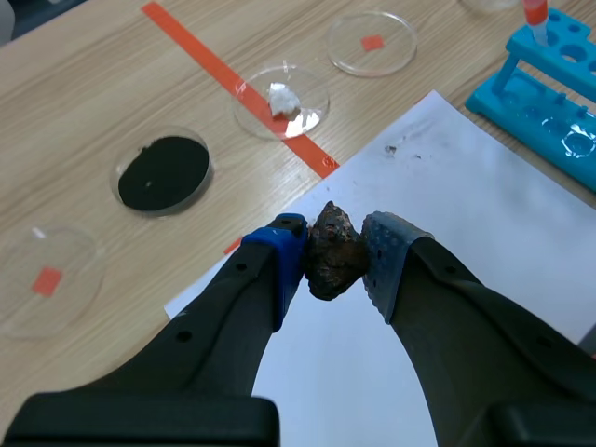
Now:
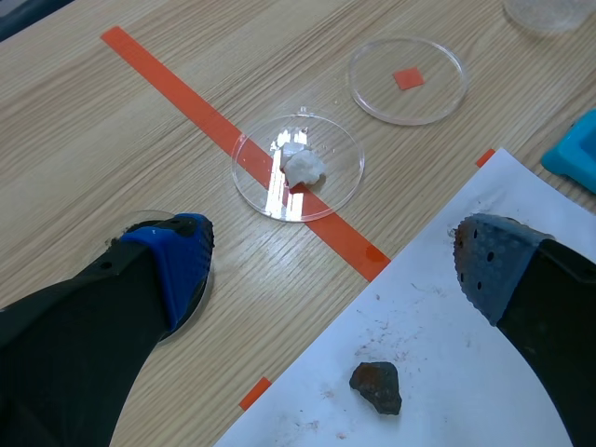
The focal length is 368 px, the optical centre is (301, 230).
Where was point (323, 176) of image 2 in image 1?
[298, 109]
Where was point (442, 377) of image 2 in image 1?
hidden
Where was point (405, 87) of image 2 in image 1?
[369, 49]
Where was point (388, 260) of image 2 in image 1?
[338, 165]
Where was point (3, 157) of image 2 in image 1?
[68, 93]
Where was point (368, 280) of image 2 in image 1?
[322, 178]
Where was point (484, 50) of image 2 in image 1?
[436, 23]
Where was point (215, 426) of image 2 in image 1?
[206, 263]
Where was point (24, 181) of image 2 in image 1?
[82, 108]
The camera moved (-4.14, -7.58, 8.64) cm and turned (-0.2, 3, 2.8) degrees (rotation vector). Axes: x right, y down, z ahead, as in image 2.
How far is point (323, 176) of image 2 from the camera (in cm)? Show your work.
Same point in image 1: (298, 109)
Lens distortion: small
Corrected for the turn = (298, 109) rotated by (0.2, -3, -2.8) degrees = (273, 108)
Disparity in y = 108 - 176 = -68 px
Pixels from centre = 108 - 230 = -122 px
Depth = (focal length × move down - pixels from centre × move ahead) / disparity = (368 × (-7.58) - (-122) × 8.64) / (-68) = (-2789.44 - (-1054.08)) / (-68) = -1735.36 / (-68) = 25.5 cm
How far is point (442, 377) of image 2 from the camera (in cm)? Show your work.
Same point in image 1: hidden, so can't triangulate
Estimated depth ≈ 19.9 cm
